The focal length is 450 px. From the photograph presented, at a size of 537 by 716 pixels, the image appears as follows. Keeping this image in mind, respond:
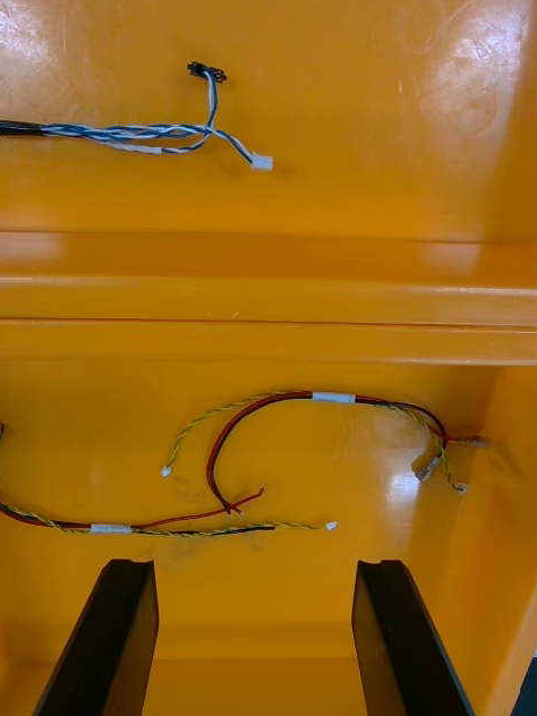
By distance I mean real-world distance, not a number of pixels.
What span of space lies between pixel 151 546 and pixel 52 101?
0.243 metres

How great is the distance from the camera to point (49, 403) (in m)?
0.232

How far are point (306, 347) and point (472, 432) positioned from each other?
0.494 ft

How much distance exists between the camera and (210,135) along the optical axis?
0.184 metres

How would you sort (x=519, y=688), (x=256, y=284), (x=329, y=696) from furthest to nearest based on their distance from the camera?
(x=329, y=696) → (x=519, y=688) → (x=256, y=284)

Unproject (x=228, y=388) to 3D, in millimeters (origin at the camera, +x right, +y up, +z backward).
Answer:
(-21, -16, -235)

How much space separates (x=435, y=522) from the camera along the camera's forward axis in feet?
0.931

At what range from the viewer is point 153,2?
0.546ft

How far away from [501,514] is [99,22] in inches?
11.73

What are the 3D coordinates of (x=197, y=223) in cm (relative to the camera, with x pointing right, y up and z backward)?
(-3.2, 6.1, -20.1)

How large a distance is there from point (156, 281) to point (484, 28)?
0.544ft

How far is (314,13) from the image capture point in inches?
6.76

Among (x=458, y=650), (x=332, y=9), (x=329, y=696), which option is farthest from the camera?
(x=329, y=696)

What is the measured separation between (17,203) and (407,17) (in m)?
0.179

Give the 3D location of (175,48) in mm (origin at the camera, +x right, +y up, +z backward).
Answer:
(-37, 122, -173)

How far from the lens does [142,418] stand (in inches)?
9.40

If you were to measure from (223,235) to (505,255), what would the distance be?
0.125 m

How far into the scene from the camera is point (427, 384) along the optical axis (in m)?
0.243

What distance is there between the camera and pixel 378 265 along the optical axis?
17.3 centimetres

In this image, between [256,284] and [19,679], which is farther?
[19,679]

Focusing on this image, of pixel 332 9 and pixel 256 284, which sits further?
pixel 332 9

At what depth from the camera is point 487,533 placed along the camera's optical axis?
0.256 meters

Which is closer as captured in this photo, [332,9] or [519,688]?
[332,9]
